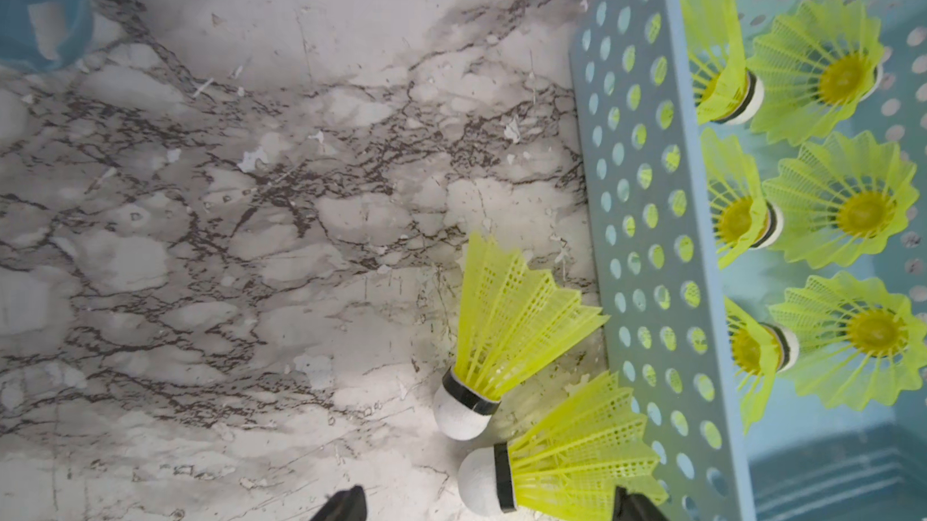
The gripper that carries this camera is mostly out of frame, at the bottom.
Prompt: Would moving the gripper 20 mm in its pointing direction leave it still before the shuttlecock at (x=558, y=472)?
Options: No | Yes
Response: Yes

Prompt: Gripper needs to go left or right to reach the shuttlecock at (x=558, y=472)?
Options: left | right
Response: right

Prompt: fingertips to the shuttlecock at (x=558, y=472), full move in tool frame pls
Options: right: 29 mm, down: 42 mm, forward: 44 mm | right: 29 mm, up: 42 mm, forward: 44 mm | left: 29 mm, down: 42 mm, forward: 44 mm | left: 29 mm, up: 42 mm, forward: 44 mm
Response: right: 29 mm, down: 42 mm, forward: 44 mm

